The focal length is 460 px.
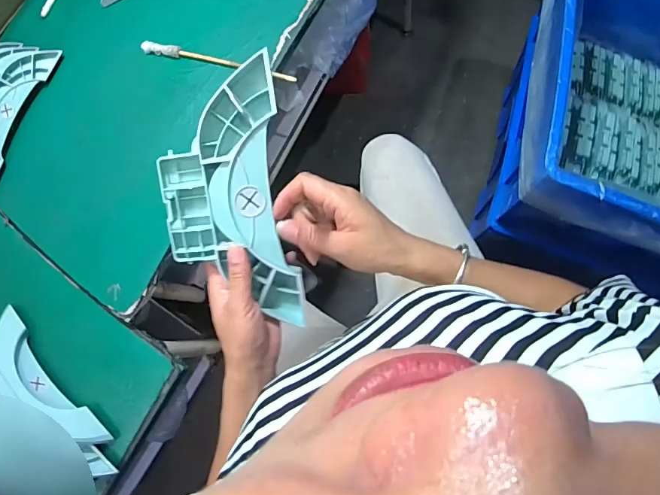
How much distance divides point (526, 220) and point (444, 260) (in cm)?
52.1

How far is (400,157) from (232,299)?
442mm

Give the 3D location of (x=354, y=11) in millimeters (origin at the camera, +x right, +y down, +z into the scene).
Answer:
(54, -424, 763)

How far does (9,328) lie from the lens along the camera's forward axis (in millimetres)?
529

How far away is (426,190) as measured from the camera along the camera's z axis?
725mm

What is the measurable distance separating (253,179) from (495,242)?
2.394ft

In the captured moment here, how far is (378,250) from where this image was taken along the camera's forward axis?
390 millimetres

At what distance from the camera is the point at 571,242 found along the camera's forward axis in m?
0.794

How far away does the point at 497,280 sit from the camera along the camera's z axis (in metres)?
0.408

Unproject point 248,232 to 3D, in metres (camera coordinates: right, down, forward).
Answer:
(-0.073, -0.013, 0.415)

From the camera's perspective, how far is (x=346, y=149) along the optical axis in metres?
1.275

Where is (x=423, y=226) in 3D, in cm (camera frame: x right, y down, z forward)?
(14.1, -2.8, 68.7)

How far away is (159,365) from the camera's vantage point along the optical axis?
0.528 meters

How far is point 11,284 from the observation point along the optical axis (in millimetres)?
575

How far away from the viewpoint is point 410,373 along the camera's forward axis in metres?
0.112
